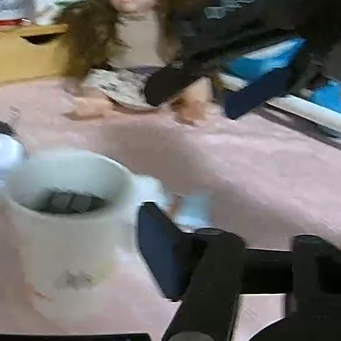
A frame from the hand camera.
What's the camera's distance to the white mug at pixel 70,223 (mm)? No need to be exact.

227 mm

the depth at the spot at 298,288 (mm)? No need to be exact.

83 mm

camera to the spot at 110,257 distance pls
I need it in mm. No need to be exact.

263 mm

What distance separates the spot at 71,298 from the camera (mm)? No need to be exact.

263 mm

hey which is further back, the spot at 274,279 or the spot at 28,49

the spot at 28,49

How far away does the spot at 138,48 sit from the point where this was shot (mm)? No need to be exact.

587 mm

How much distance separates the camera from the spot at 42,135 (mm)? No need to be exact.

506 mm

